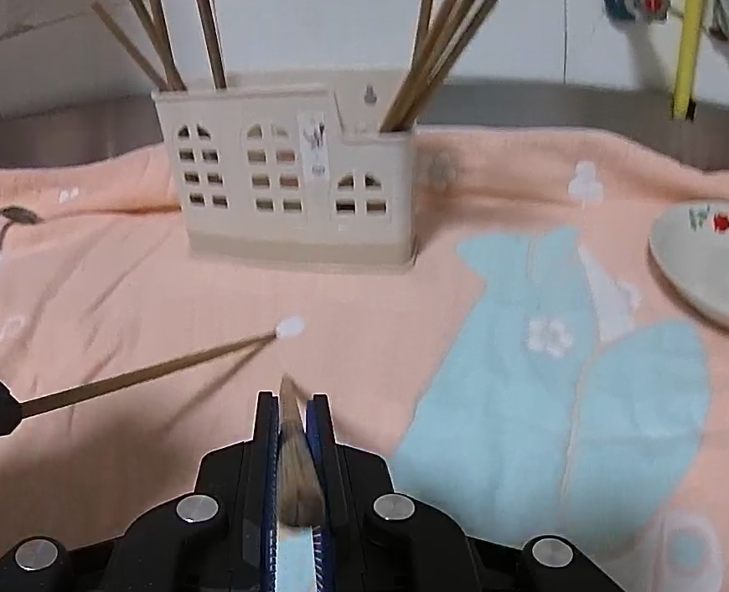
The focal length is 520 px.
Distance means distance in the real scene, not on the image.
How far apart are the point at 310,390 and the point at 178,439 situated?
79 millimetres

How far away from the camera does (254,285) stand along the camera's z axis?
381 mm

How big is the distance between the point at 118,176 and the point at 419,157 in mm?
309

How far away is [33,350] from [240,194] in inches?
7.71

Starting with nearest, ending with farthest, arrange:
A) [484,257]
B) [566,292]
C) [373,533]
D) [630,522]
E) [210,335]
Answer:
[373,533], [630,522], [210,335], [566,292], [484,257]

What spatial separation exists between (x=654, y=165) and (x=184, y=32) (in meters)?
0.470

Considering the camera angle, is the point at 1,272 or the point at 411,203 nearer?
the point at 411,203

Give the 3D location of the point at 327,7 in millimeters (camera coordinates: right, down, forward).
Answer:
(-26, -263, 418)

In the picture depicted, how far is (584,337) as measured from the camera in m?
0.320

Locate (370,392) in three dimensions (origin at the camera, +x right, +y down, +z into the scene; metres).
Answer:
(0.004, 0.055, 0.290)

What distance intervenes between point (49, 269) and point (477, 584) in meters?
0.462

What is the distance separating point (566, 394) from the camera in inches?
11.02

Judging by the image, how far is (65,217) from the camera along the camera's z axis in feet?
1.541

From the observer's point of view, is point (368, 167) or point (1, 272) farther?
point (1, 272)

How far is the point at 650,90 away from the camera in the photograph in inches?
16.39

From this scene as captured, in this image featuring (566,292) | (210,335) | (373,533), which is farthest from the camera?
(566,292)

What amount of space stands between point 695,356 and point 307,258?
295 millimetres

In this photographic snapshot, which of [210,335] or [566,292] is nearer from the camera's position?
[210,335]

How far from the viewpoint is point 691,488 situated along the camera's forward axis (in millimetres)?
215

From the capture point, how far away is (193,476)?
0.240m

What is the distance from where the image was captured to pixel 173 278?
1.283 feet

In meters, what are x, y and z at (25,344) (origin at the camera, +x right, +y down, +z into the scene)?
(-0.248, 0.038, 0.321)

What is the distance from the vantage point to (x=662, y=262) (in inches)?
13.41
